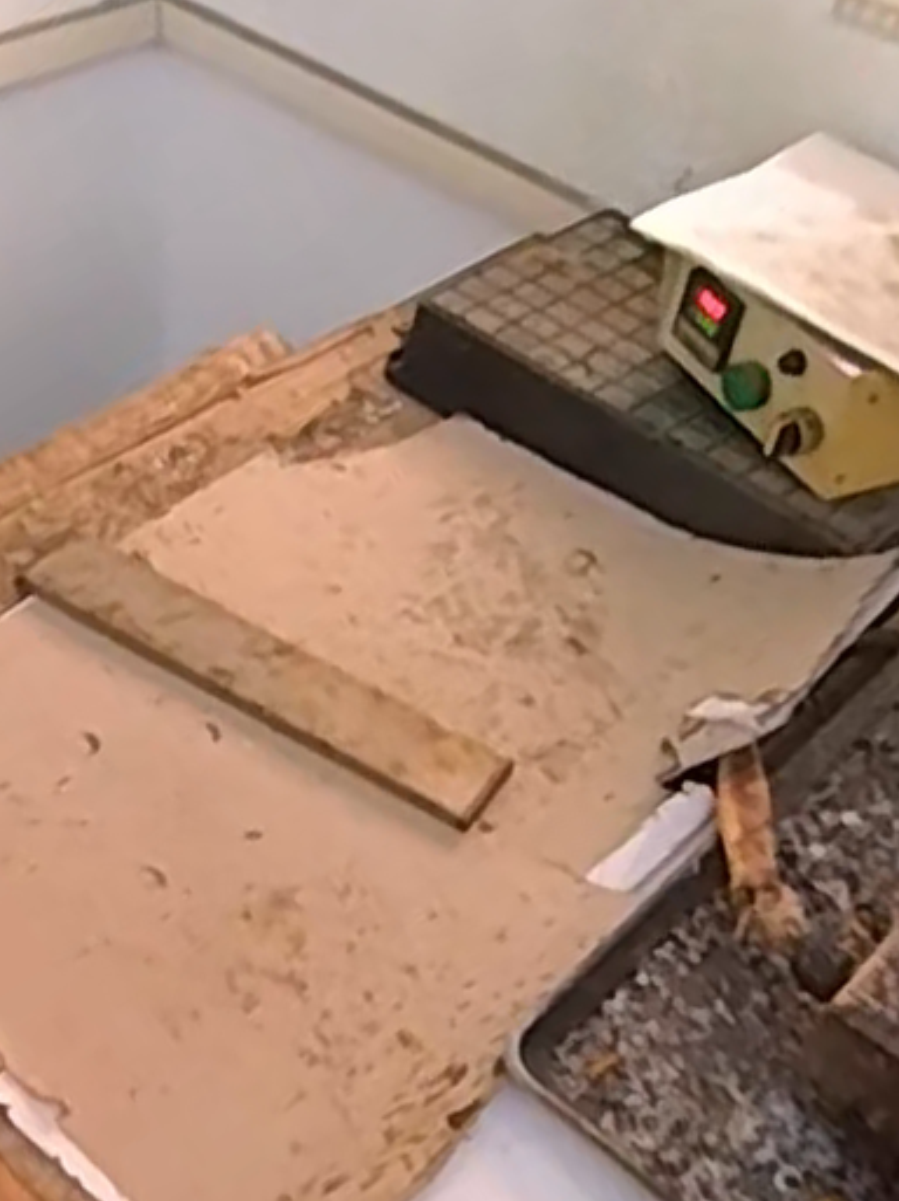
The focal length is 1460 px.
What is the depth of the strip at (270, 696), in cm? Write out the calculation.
Edge pixels: (45, 557), (492, 800)
True size ≈ 28.1 cm
Size in the image = √((492 − 45)² + (800 − 557)²) = 509 px
Distance from the camera = focal length × true size ÷ size in the image = 1460 × 28.1 ÷ 509 = 80.6 cm
